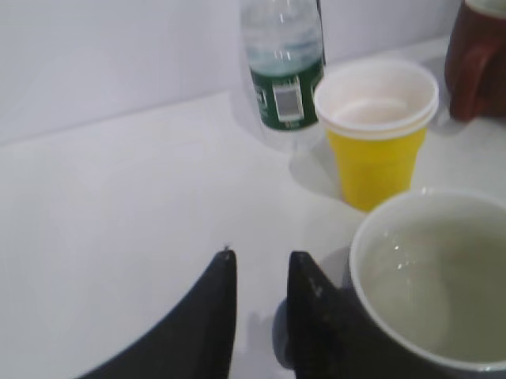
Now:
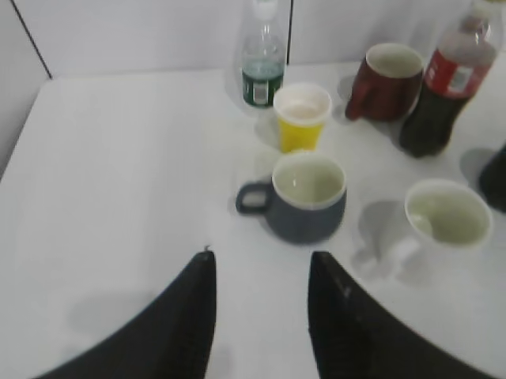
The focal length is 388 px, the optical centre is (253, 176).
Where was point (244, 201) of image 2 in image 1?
hidden
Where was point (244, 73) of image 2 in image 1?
[254, 71]
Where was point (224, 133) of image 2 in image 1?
[238, 184]
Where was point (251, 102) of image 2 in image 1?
[275, 124]
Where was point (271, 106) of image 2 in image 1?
[312, 120]
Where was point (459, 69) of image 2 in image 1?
out of view
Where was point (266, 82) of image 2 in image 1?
[294, 79]
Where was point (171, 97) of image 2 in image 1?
[153, 142]
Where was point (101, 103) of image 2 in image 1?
[48, 170]
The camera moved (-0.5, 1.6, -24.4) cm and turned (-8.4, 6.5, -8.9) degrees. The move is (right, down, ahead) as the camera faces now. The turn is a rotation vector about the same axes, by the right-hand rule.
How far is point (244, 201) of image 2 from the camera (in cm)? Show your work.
Same point in image 1: hidden, so can't triangulate
Depth by eye ≈ 47.2 cm
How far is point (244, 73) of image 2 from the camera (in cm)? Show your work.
Same point in image 1: (254, 71)
Lens distortion: small
With the camera's turn undone = (254, 71) rotated by (8.4, -6.5, 8.9) degrees = (231, 5)
Parallax in y = 5 − 73 = -68 px
Pixels from centre = 5 − 176 = -171 px
Depth = (focal length × move down − pixels from centre × move ahead) ÷ parallax = (388 × 1.6 − (-171) × (-24.4)) ÷ (-68) = (620.8 − 4172.4) ÷ (-68) = -3551.6 ÷ (-68) = 52.2 cm
